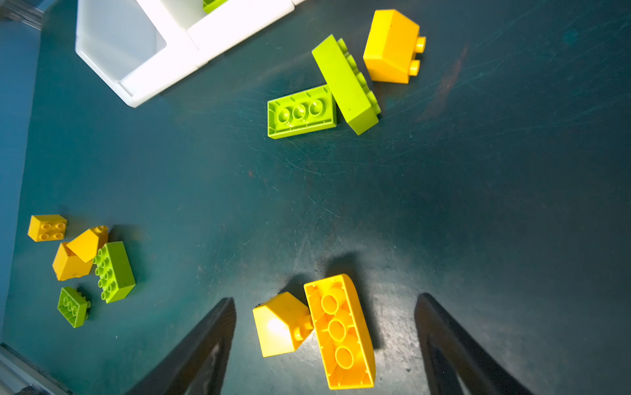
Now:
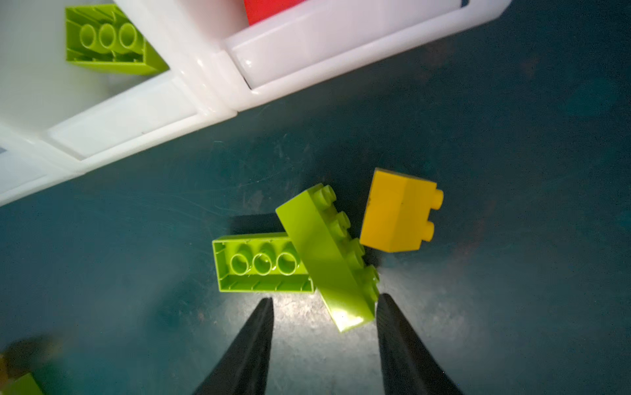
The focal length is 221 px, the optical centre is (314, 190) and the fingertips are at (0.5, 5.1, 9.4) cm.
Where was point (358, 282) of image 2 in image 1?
[364, 91]
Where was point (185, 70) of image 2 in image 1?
out of view
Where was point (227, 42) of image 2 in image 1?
out of view
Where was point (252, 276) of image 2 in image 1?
[291, 123]
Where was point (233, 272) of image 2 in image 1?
[278, 122]
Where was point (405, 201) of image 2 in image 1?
[392, 24]
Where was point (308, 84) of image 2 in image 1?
out of view
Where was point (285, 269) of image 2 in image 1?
[314, 112]
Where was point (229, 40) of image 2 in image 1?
out of view
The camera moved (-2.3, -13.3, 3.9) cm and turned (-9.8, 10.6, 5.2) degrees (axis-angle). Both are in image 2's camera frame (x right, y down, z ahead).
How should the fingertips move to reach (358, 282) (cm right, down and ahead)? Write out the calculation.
Match in image 1: (364, 91)
Lens distortion: small
Corrected for the turn = (364, 91) rotated by (9.8, -10.6, -5.2) degrees = (313, 41)
Parallax in y = 41 - 282 = -241 px
Pixels from centre = 41 - 190 = -149 px
Depth = (focal length * move down - pixels from centre * move ahead) / parallax = (221 * (-13.3) - (-149) * 3.9) / (-241) = (-2939.3 - (-581.1)) / (-241) = -2358.2 / (-241) = 9.8 cm
Right of the camera ≈ 2.0 cm
Down from the camera ≈ 3.8 cm
Offset = (right, down, depth) - fingertips = (2.0, 3.8, 9.8) - (0.5, 5.1, 9.4) = (1.5, -1.3, 0.4) cm
Between the fingers? maybe
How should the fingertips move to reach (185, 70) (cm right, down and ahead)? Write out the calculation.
Match in image 1: out of view, so can't triangulate
Depth by eye ≈ 9.9 cm
Right of the camera ≈ -5.7 cm
Down from the camera ≈ -5.0 cm
Offset = (right, down, depth) - fingertips = (-5.7, -5.0, 9.9) - (0.5, 5.1, 9.4) = (-6.2, -10.1, 0.5) cm
Between the fingers? no
